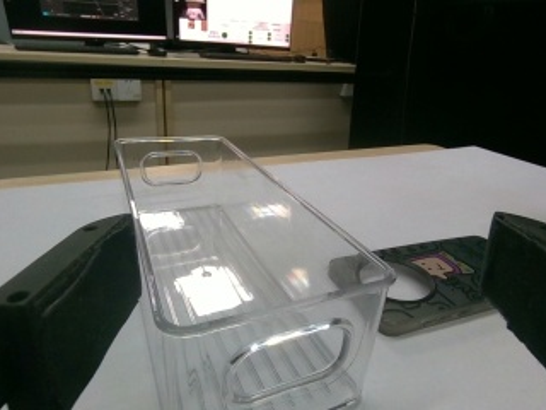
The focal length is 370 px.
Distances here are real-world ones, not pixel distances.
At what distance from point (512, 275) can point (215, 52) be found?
76.22 inches

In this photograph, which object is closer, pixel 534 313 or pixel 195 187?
pixel 534 313

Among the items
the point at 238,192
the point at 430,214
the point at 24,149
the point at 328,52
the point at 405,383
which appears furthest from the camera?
the point at 328,52

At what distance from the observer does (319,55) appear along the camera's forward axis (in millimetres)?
2348

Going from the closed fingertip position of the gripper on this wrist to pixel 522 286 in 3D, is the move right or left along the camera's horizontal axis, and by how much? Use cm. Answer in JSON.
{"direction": "right", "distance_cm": 4.3}

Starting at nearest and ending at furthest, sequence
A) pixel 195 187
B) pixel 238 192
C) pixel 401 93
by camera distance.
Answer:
pixel 238 192
pixel 195 187
pixel 401 93

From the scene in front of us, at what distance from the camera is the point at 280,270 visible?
26.4cm

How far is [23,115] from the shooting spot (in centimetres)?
124.2

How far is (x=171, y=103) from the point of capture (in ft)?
4.968

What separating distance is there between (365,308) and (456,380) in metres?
0.095

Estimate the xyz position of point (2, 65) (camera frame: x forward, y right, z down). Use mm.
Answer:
(893, -658, -338)

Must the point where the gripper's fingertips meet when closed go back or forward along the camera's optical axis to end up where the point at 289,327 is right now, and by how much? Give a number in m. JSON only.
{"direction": "forward", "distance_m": 0.026}

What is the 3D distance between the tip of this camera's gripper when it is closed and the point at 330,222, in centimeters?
8.7

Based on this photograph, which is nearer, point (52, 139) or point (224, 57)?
point (52, 139)

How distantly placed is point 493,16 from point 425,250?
147.0 cm

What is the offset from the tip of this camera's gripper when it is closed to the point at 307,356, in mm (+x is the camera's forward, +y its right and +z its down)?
(91, 10, 76)

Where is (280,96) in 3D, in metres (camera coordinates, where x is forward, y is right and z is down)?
(1.755, 0.036, -0.514)

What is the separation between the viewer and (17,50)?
133.4 centimetres

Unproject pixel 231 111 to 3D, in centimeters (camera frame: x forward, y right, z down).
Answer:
(165.8, -18.8, -41.6)

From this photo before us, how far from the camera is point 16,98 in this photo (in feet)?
3.980

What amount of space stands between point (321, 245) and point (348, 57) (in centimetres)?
223.8

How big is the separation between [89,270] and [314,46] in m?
2.480

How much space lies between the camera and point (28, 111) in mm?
1245

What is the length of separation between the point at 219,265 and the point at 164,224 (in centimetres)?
8.2

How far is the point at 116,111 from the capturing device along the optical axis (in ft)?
4.559

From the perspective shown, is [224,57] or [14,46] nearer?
[14,46]

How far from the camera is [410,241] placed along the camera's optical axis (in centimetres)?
34.5
